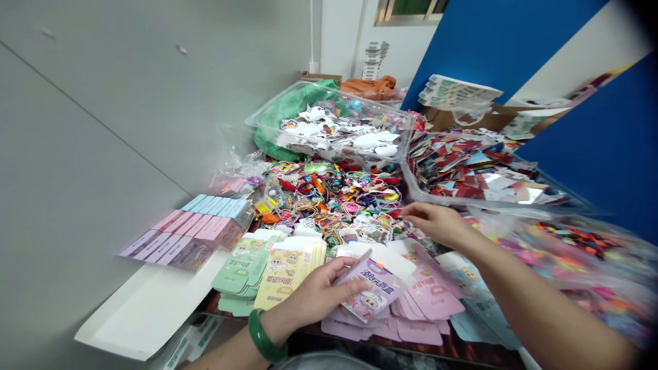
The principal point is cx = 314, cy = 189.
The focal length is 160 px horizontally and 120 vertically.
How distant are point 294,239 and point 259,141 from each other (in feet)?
1.676

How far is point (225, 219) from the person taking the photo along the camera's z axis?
35.0 centimetres

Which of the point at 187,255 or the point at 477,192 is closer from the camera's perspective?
the point at 187,255

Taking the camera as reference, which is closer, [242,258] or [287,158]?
[242,258]

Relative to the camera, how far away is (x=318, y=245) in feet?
1.069

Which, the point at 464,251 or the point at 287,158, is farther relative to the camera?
the point at 287,158

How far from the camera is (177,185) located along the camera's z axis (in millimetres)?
369

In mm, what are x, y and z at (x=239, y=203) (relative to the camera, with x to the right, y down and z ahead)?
(-180, 44, 387)

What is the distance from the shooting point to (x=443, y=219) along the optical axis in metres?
0.238

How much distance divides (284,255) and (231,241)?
14.2cm

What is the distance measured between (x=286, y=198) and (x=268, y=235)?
0.130 metres

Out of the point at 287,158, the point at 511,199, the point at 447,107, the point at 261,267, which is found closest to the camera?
the point at 261,267

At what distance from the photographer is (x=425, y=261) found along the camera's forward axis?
30.7 centimetres

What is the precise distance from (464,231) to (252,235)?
1.230 ft

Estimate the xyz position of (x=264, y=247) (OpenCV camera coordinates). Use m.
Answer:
(-0.104, 0.160, 0.333)

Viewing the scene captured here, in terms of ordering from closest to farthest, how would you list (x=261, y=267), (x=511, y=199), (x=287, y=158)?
(x=261, y=267)
(x=511, y=199)
(x=287, y=158)

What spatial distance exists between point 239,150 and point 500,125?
127.2 cm

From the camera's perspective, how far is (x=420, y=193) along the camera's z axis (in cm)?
36.0

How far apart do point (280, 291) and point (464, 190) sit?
0.488m

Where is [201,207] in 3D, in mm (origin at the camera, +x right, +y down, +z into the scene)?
(-267, 57, 380)

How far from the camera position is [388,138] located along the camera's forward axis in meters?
0.495

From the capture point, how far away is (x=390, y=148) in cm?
45.9

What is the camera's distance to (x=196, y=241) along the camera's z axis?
0.328m
